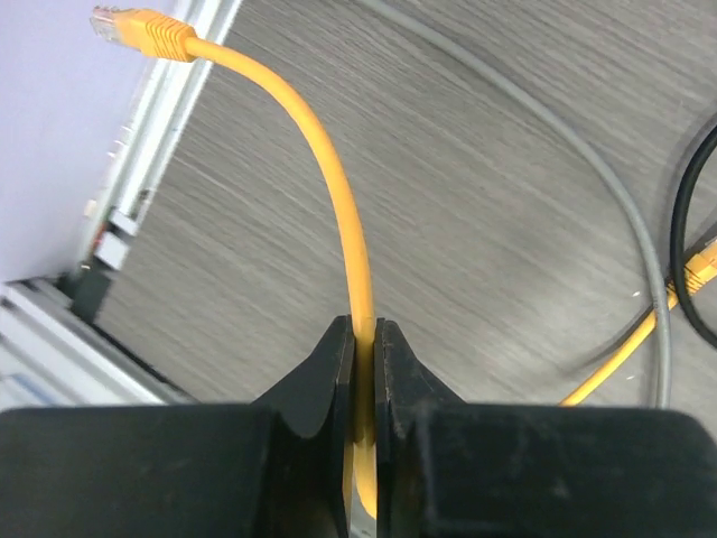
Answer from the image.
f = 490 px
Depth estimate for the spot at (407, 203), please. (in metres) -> 0.27 m
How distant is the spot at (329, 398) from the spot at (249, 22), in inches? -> 10 in
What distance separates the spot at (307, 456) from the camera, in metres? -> 0.05 m
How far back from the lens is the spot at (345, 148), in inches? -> 11 in
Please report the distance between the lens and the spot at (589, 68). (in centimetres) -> 23 cm
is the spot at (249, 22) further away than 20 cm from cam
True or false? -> True
